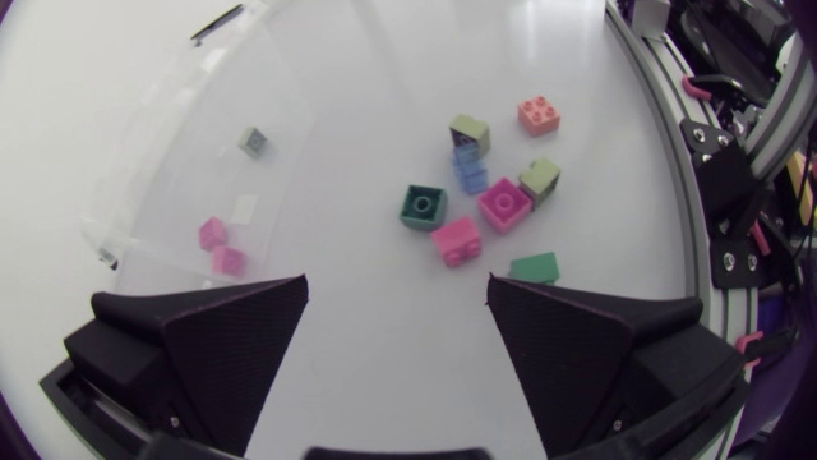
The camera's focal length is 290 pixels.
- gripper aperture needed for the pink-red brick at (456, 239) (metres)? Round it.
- 0.03 metres
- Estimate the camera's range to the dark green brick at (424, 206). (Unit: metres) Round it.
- 0.24 metres
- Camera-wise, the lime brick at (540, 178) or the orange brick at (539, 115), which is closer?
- The lime brick
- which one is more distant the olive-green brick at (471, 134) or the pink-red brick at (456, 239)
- The olive-green brick
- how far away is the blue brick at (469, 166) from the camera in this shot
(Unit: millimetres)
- 225 millimetres
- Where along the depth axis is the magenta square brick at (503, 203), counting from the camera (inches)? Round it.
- 9 inches
